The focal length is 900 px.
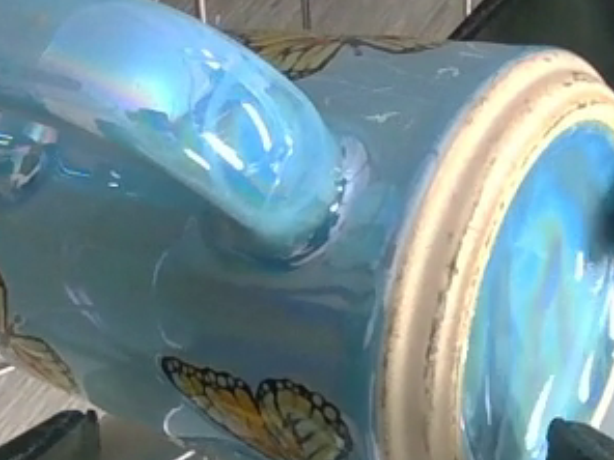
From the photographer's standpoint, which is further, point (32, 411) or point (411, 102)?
point (32, 411)

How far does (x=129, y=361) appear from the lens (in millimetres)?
140

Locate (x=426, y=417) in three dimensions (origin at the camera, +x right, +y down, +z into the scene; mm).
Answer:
(16, 25, 118)

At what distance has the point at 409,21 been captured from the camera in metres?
0.38

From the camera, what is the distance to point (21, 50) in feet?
0.33

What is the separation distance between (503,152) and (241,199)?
38mm

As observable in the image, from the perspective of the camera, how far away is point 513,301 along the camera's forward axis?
0.432 ft

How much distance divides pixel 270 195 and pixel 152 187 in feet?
0.08

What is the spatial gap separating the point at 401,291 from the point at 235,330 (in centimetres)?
2.6

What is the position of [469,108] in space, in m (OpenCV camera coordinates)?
(0.022, -0.016, 0.123)

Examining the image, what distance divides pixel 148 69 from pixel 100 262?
0.04 m

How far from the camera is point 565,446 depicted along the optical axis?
0.418 feet

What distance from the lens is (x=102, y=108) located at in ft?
0.33

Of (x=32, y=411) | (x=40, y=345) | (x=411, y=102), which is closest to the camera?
(x=411, y=102)

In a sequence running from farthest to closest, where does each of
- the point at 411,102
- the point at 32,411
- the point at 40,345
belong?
the point at 32,411 > the point at 40,345 > the point at 411,102

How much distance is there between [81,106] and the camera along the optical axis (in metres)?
0.10

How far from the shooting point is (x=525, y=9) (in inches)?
8.67

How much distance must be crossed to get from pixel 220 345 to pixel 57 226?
3.2cm

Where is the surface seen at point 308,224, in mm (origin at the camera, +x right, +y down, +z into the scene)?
(0, 0, 116)

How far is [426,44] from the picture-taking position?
0.477ft

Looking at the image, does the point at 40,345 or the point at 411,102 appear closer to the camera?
the point at 411,102

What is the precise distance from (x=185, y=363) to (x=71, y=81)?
0.05m
